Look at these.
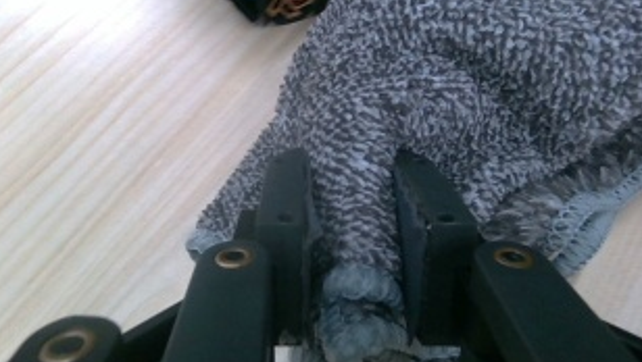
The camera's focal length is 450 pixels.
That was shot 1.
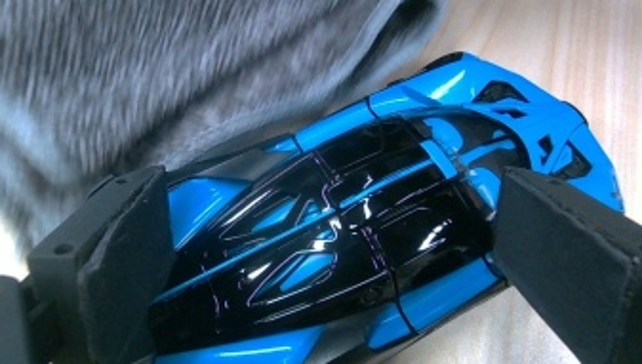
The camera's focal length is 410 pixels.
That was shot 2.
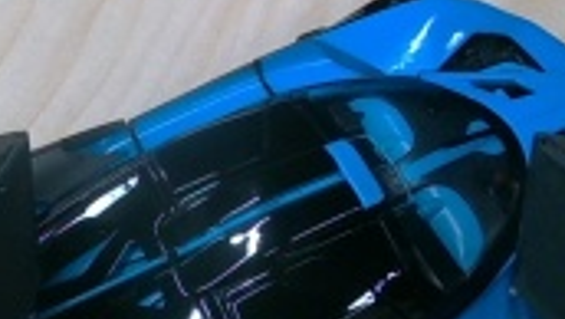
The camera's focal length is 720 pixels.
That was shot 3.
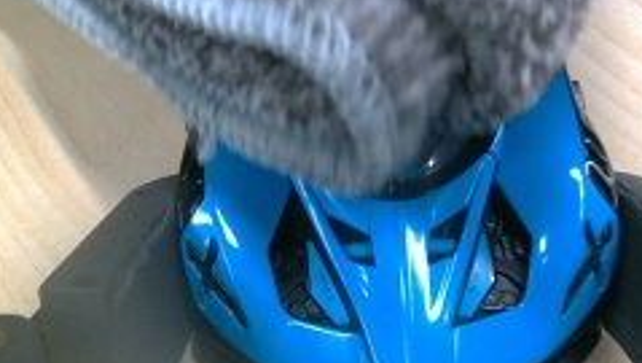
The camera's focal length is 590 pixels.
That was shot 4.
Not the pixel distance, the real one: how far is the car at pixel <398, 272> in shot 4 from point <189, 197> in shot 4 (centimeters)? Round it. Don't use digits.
Three centimetres
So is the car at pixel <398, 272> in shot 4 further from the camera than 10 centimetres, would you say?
No
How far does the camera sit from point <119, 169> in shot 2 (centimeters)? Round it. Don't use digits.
Eleven centimetres
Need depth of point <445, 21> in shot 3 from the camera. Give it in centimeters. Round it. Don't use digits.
Thirteen centimetres
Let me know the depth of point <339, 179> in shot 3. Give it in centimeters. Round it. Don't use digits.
Eleven centimetres
